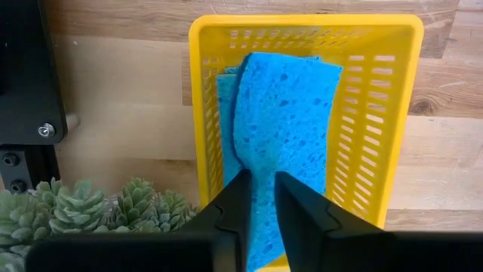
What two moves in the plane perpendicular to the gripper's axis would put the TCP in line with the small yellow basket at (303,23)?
Shift 0.017 m right and 0.067 m up.
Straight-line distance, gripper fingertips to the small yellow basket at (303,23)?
It measures 0.074 m.
